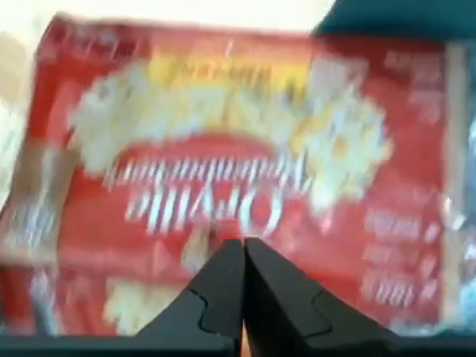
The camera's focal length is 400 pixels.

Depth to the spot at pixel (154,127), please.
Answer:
approximately 12.8 cm
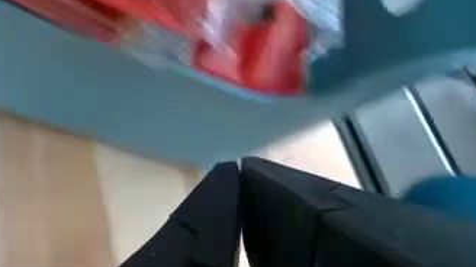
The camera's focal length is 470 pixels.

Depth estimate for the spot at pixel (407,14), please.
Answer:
approximately 18.9 cm
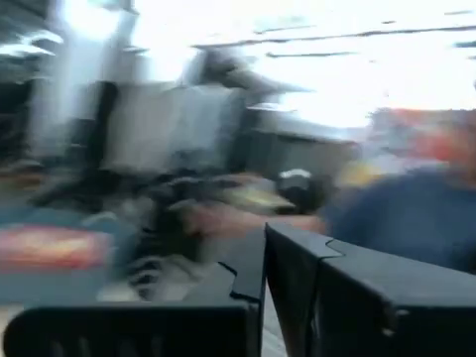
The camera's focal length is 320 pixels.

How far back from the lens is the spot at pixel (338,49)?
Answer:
approximately 286.6 cm
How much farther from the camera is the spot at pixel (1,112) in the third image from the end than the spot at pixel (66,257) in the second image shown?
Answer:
5.8 cm
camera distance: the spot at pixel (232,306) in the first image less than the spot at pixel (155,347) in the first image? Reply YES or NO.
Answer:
NO
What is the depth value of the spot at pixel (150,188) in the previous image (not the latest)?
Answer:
approximately 17.5 cm
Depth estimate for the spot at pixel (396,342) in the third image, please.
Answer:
approximately 3.6 cm
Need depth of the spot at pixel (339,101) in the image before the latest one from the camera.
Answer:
approximately 15.4 cm
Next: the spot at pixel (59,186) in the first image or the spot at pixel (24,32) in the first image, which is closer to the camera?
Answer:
the spot at pixel (59,186) in the first image
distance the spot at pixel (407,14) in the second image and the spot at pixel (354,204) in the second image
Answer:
approximately 14.0 cm
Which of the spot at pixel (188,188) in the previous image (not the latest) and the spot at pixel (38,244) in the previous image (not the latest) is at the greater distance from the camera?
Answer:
the spot at pixel (188,188) in the previous image (not the latest)
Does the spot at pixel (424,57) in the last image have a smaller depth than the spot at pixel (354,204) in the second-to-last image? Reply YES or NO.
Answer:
NO
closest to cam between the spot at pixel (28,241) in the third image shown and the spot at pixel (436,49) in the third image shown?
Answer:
the spot at pixel (28,241) in the third image shown
